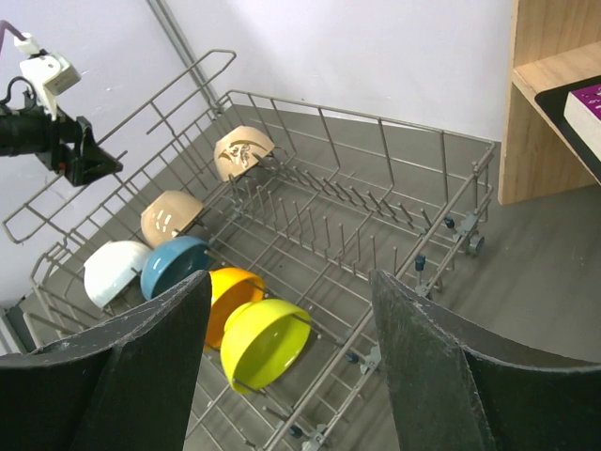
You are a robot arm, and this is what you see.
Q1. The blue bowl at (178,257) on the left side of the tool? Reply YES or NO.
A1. YES.

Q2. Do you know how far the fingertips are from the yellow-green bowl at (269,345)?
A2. Looks like 0.338 m.

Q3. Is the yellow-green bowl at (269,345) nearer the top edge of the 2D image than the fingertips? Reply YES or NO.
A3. NO.

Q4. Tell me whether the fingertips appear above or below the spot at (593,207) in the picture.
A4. The fingertips appear below the spot at (593,207) in the picture.

